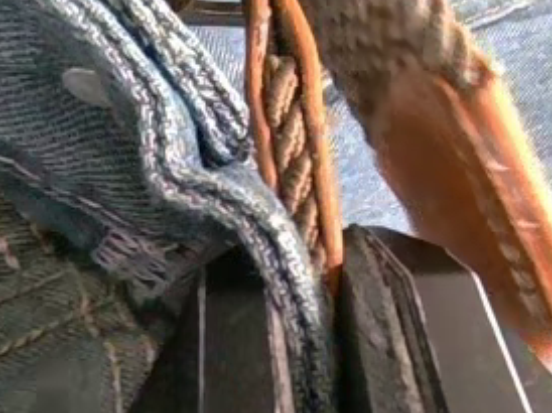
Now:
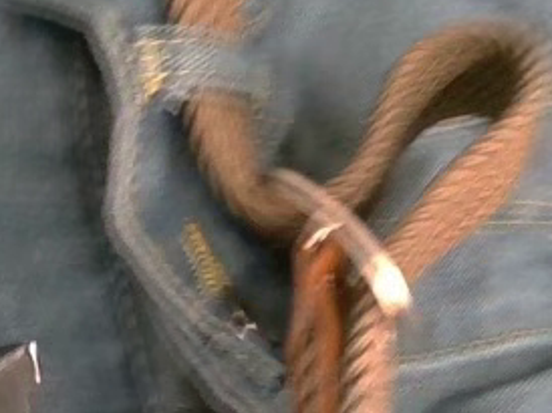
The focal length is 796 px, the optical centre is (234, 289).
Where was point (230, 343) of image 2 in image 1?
moved
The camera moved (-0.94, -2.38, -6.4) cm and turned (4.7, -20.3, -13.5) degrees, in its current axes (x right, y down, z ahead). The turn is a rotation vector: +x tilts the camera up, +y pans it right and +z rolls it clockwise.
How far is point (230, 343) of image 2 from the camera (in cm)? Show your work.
Match in image 1: it moved, so can't triangulate
Depth ~ 14.6 cm
